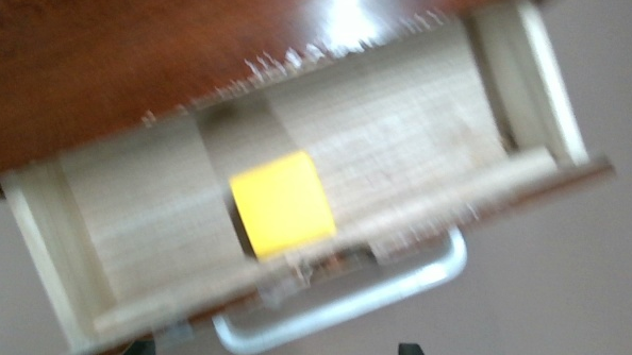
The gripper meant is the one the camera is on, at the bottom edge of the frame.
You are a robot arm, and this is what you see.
Horizontally, the drawer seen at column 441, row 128 is offset from the gripper to the right.
In this image, the white handle sits on the gripper's left.
In the camera picture, the jaws need to travel toward the small yellow block by going up.
